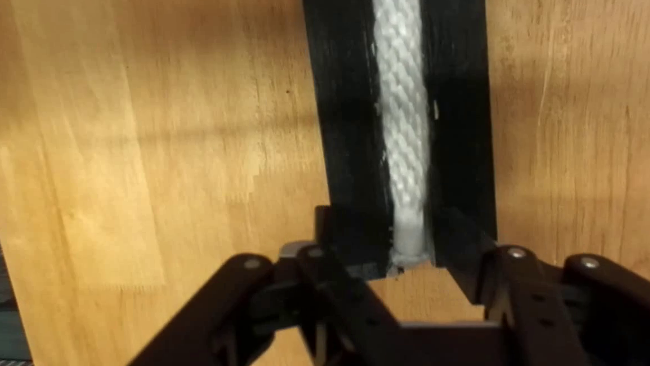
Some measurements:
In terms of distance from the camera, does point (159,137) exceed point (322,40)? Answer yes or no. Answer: yes
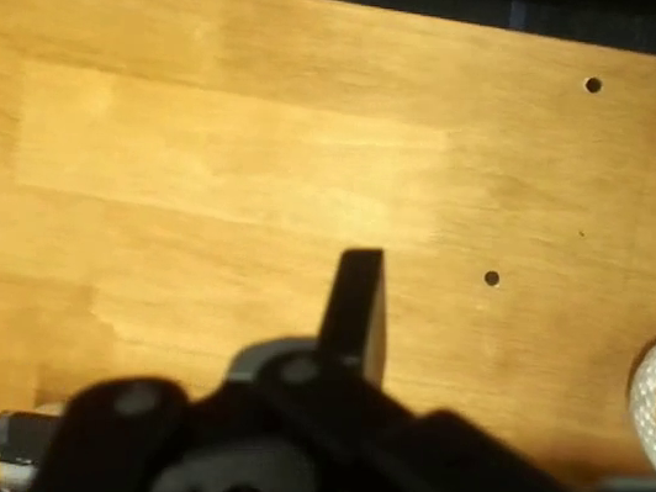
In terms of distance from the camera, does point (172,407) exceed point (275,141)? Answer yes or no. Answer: no
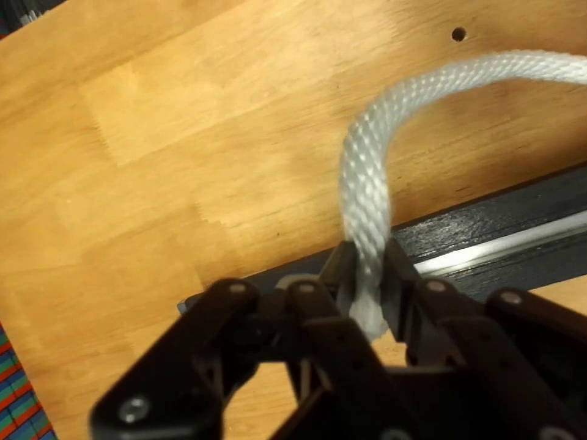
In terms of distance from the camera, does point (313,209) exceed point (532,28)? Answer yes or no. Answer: yes
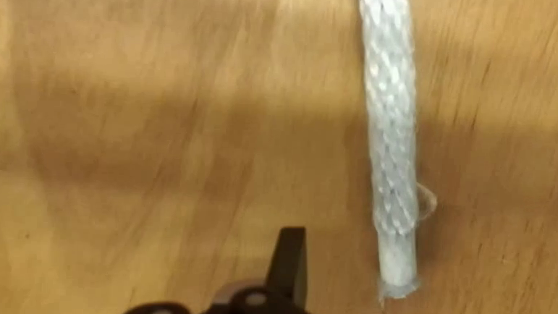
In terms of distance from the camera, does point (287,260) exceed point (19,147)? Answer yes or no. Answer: no
